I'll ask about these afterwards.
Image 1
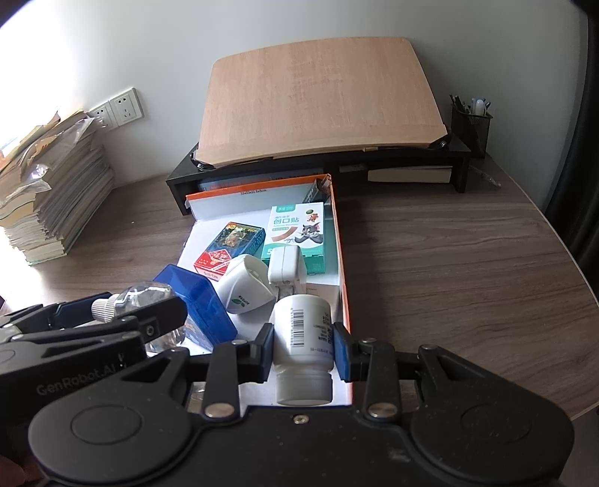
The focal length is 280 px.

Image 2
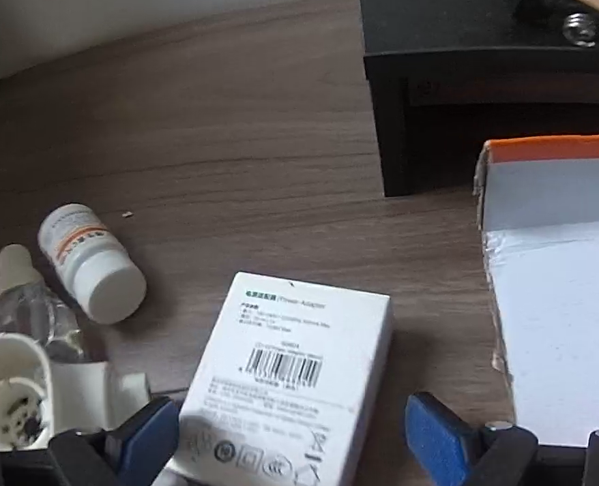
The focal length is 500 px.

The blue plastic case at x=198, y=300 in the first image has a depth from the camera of 21 cm.
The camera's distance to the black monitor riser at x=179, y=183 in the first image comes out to 41 cm.
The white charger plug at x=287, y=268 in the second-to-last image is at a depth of 24 cm.
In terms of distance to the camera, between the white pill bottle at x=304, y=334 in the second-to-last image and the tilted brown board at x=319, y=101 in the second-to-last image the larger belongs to the tilted brown board.
